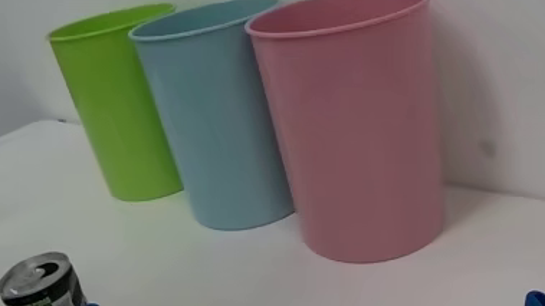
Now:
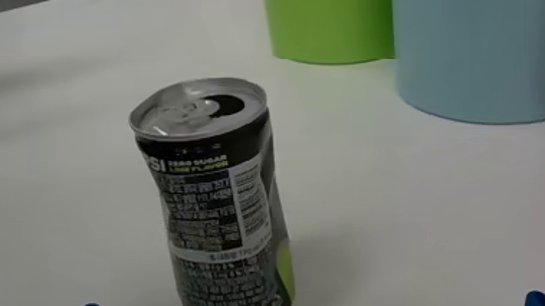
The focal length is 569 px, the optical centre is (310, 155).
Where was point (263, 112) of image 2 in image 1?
[68, 268]
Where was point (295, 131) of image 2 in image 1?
[121, 257]
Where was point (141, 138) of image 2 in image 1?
[4, 298]
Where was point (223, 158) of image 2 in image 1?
[47, 298]
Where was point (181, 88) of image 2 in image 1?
[24, 263]
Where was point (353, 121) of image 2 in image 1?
[159, 242]
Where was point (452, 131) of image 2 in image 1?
[220, 239]
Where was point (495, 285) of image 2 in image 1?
out of view
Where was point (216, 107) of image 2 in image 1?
[43, 272]
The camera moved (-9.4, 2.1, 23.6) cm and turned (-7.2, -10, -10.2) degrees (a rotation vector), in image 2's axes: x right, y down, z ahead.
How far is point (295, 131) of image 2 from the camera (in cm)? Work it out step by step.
In image 1: (121, 257)
Lens distortion: small
Without the rotation = (121, 257) rotated by (7.2, 10, 10.2) degrees = (219, 157)
Disparity in x = 219 - 295 = -76 px
Pixels from centre = 219 - 310 = -91 px
Depth = (focal length * move right - pixels from centre * move ahead) / disparity = (569 * (-9.4) - (-91) * 23.6) / (-76) = (-5348.6 - (-2147.6)) / (-76) = -3201 / (-76) = 42.1 cm
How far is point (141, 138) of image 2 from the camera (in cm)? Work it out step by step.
In image 1: (4, 298)
Lens distortion: small
Without the rotation = (4, 298) rotated by (7.2, 10, 10.2) degrees = (114, 174)
Disparity in y = 174 - 138 = 36 px
Pixels from centre = 174 - 155 = 19 px
Depth = (focal length * move down - pixels from centre * move ahead) / disparity = (569 * 2.1 - 19 * 23.6) / 36 = (1194.9 - 448.4) / 36 = 746.5 / 36 = 20.7 cm
